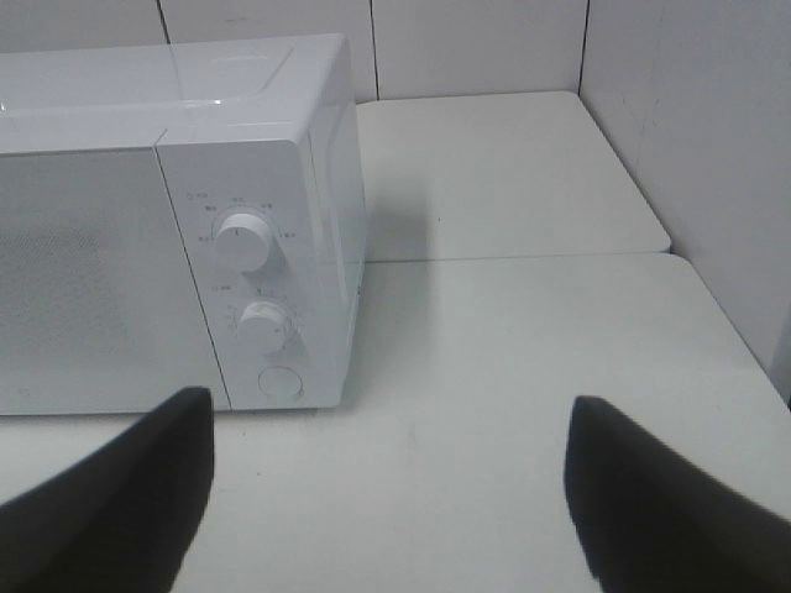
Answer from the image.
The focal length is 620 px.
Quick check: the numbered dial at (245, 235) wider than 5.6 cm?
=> No
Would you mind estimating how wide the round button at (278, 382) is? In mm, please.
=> 35 mm
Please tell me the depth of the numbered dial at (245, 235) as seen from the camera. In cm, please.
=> 40.2 cm
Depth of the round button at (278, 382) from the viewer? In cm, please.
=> 49.5 cm
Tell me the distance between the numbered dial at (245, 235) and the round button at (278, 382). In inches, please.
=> 5.7 in
